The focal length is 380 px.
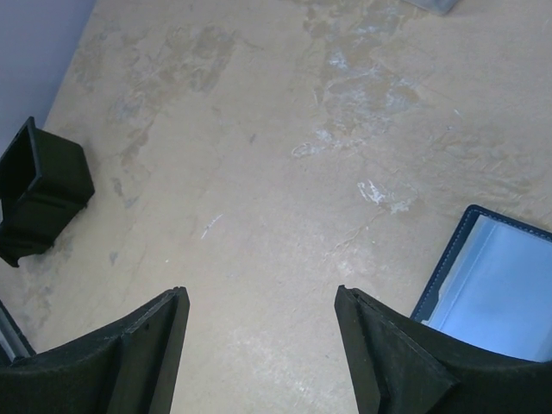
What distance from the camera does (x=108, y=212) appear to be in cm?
48.3

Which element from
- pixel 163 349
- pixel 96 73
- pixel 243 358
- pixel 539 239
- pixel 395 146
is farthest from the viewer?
pixel 96 73

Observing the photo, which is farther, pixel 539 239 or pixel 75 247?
pixel 75 247

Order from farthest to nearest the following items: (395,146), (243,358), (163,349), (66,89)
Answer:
1. (66,89)
2. (243,358)
3. (395,146)
4. (163,349)

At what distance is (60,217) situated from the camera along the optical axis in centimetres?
51.2

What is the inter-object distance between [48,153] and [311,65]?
0.358 metres

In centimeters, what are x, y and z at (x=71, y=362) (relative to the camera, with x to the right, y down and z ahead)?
(-3.8, 2.9, 6.7)

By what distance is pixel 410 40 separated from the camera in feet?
1.016

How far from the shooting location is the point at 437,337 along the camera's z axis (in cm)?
8.8

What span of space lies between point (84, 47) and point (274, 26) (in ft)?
1.350

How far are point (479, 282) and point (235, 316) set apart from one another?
0.662 ft

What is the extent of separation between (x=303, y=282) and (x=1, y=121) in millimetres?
619

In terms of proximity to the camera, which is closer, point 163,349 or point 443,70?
point 163,349

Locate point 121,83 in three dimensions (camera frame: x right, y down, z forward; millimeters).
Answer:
(-225, -180, 539)

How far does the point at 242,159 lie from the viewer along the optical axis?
0.377 m

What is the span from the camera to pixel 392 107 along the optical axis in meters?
0.305

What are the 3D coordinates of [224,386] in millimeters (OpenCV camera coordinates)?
(-46, 159, 328)

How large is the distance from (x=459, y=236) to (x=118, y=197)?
398 millimetres

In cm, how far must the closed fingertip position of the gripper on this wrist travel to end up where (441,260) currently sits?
15.6

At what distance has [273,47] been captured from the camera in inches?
15.41

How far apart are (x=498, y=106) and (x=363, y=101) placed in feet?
0.333

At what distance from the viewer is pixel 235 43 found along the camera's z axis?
1.395 feet

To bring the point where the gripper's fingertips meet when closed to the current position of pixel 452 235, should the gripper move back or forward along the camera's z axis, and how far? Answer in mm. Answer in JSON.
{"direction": "forward", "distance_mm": 104}

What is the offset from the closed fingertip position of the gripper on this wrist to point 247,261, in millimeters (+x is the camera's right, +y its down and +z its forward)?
(-21, 22, 198)

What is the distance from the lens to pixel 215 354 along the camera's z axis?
0.341 m

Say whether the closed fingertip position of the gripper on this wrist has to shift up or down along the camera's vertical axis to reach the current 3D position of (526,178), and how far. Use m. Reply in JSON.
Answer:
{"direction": "up", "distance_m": 0.047}

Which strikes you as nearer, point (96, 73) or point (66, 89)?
point (96, 73)
